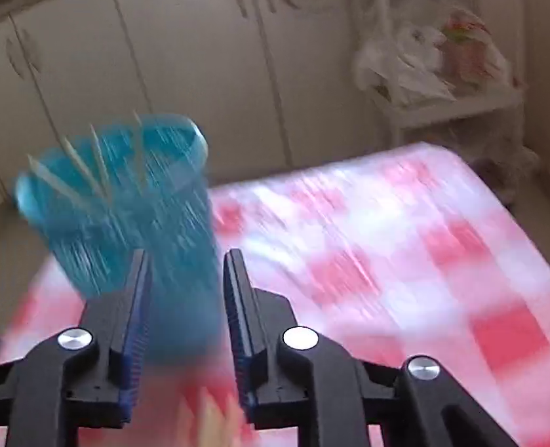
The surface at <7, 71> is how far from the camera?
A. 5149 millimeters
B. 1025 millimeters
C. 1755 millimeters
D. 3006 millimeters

B. 1025 millimeters

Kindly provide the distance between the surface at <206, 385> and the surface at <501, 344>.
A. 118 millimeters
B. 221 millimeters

B. 221 millimeters

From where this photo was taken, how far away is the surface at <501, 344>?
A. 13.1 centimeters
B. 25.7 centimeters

B. 25.7 centimeters

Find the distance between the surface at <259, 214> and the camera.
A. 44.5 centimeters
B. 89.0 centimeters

A. 44.5 centimeters

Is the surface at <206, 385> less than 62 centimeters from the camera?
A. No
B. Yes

B. Yes

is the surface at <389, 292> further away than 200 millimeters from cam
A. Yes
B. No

A. Yes

